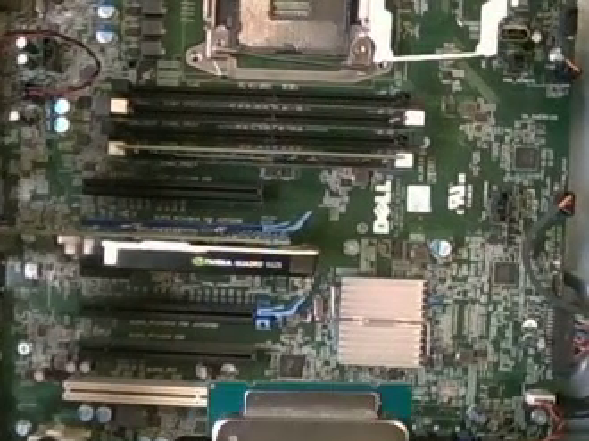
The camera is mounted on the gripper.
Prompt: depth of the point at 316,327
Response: I'd say 36.0 cm.

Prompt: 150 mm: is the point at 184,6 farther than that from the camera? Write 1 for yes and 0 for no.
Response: 1

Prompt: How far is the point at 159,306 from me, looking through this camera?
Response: Estimated at 35.2 cm.

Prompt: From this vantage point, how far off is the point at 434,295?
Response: 36.3 cm or so.

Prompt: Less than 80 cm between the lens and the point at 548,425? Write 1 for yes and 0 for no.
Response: 1

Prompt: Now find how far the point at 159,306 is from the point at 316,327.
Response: Roughly 8.0 cm in a straight line.

